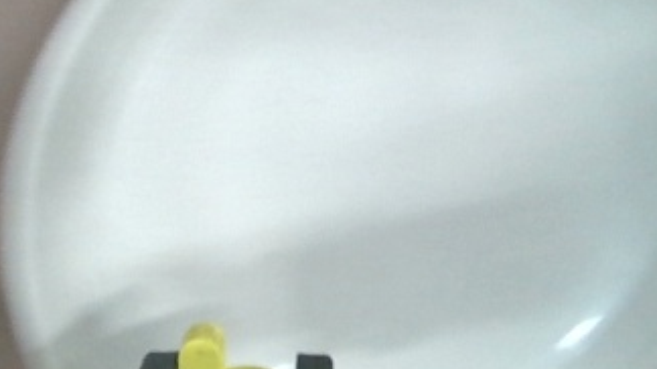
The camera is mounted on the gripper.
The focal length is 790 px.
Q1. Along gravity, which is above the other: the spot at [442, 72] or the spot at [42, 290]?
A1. spot at [42, 290]

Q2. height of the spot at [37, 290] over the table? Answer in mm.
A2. 24

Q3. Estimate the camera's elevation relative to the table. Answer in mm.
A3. 187

